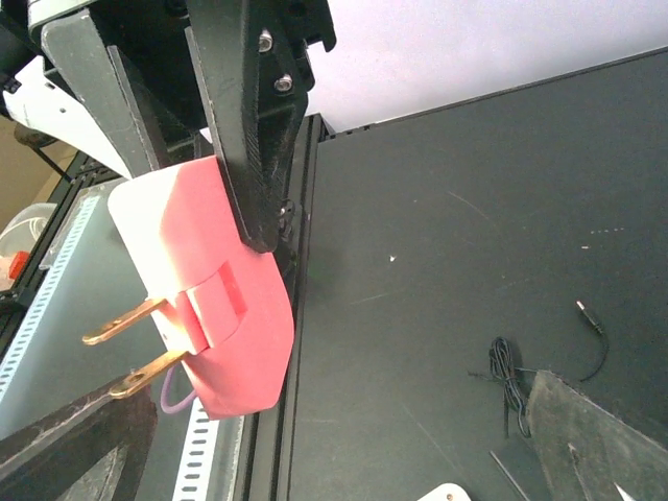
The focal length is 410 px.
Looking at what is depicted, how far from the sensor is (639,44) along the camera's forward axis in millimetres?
549

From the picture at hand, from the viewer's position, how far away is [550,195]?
0.462 m

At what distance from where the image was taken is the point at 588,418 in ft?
0.237

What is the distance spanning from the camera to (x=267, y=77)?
0.142m

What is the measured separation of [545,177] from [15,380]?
781 millimetres

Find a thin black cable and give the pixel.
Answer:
(507, 370)

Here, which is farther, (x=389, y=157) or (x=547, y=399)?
(x=389, y=157)

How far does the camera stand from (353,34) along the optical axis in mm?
605

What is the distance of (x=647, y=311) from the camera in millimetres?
361

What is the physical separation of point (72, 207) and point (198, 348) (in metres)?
0.897

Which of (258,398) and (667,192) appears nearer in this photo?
(258,398)

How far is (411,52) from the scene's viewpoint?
1.993 ft

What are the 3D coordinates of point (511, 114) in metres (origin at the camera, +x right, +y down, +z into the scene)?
(0.249, -0.188, 0.555)

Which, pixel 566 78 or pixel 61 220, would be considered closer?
pixel 566 78

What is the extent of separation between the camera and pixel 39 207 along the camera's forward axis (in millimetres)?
1153

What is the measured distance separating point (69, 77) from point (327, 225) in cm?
44.7

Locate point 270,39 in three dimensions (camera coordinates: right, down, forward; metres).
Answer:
(-0.019, -0.067, 0.129)

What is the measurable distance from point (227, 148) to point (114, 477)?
0.269 ft
